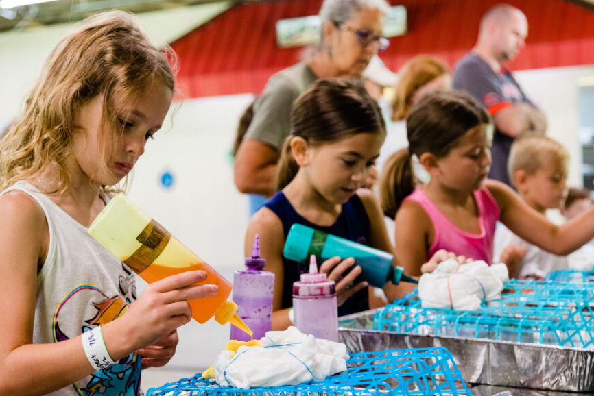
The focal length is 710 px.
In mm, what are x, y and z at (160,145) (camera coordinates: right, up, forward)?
(-2034, 780, 10556)

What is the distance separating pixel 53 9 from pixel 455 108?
9126 millimetres

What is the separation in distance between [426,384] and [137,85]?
0.61 m

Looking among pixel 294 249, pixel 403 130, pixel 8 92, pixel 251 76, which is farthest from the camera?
pixel 8 92

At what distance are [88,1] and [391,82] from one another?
246 inches

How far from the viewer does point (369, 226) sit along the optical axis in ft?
6.22

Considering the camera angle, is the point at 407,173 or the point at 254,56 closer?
the point at 407,173

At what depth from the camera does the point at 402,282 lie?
1531mm

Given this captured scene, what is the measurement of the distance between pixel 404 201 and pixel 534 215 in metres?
0.48

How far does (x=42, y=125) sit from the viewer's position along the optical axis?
1.10 meters

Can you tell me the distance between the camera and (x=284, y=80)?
233 centimetres

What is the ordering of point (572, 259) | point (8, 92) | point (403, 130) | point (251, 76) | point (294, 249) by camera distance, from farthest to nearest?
point (8, 92), point (251, 76), point (403, 130), point (572, 259), point (294, 249)

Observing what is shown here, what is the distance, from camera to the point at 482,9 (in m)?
7.57

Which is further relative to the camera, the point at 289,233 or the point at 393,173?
the point at 393,173

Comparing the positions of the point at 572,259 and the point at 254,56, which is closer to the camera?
the point at 572,259

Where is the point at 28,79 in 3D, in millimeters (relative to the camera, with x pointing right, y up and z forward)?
(-493, 217, 1300)

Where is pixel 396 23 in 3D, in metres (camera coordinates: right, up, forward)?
(1.12, 1.96, 8.08)

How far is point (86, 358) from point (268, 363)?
24cm

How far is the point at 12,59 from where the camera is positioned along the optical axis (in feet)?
34.3

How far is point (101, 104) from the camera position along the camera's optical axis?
1.09 m

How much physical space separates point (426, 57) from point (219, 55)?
219 inches

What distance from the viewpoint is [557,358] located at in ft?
3.81

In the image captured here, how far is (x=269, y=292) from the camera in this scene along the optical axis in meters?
1.08
